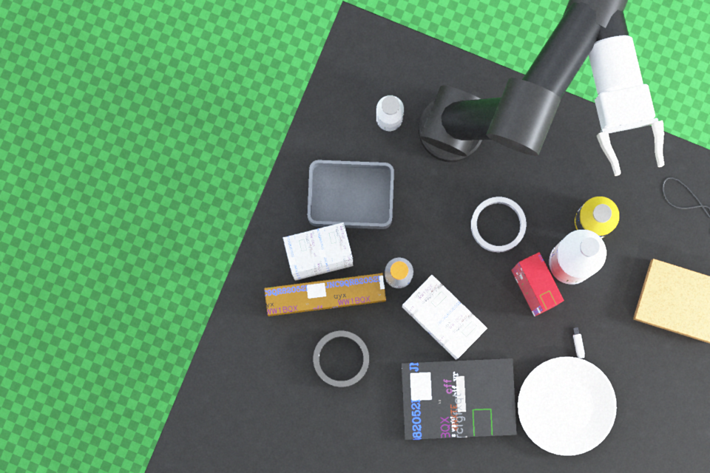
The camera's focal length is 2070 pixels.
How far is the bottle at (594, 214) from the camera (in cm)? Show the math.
Real size ≈ 6.6 cm
Edge pixels: (579, 209), (617, 222)
Apparent size = √((617 − 579)² + (222 − 209)²) = 40 px
Depth = focal length × real size / apparent size = 2070 × 6.6 / 40 = 341.6 cm
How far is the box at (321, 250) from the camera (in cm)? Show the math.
Real size ≈ 10.2 cm
Edge pixels: (288, 259), (348, 244)
Apparent size = √((348 − 288)² + (259 − 244)²) = 62 px
Depth = focal length × real size / apparent size = 2070 × 10.2 / 62 = 340.5 cm
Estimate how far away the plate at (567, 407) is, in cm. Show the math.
Real size ≈ 16.4 cm
Edge pixels: (567, 357), (567, 454)
Apparent size = 454 − 357 = 97 px
Depth = focal length × real size / apparent size = 2070 × 16.4 / 97 = 350.0 cm
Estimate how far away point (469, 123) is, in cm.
328.8
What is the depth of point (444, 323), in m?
3.46
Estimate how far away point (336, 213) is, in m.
3.54
